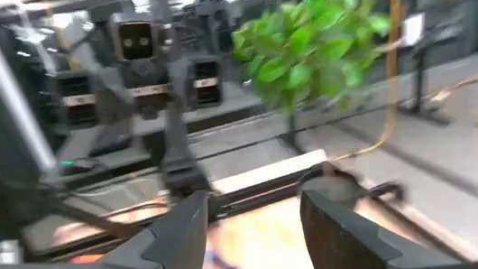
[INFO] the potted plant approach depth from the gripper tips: 0.302 m
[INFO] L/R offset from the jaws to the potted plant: right 0.088 m
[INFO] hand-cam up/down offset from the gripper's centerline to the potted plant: up 0.043 m
